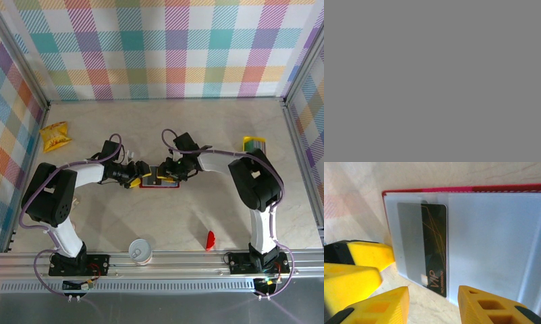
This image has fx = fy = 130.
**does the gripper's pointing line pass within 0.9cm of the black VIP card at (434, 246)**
no

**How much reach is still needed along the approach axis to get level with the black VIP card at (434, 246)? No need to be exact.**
about 3cm

